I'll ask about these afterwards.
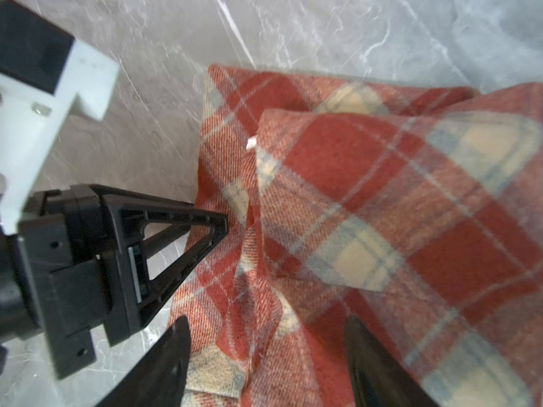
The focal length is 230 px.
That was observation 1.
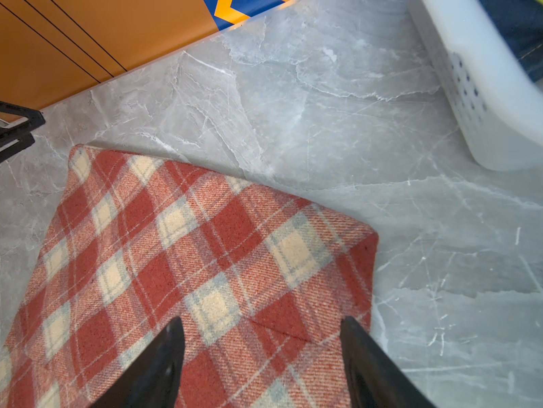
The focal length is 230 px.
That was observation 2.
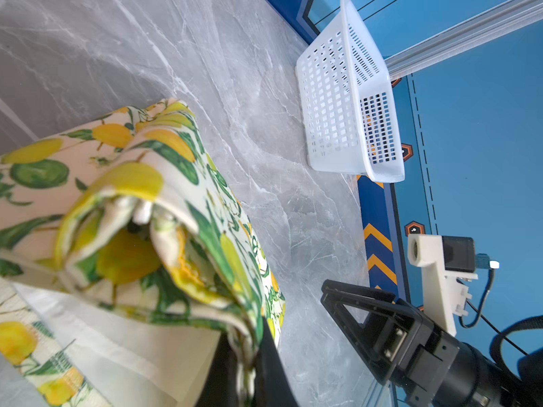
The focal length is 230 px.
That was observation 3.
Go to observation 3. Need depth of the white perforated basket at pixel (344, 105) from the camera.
351 millimeters
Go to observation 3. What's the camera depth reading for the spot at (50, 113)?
132 millimeters
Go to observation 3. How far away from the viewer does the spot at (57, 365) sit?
114 millimeters
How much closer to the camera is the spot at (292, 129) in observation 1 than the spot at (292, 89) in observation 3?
285 millimeters
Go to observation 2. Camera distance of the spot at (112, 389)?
60 millimeters
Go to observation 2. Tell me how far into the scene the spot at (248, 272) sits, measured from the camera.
207 millimeters
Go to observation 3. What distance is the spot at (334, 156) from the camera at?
376 millimeters
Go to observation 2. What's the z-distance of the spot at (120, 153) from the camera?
294 millimeters
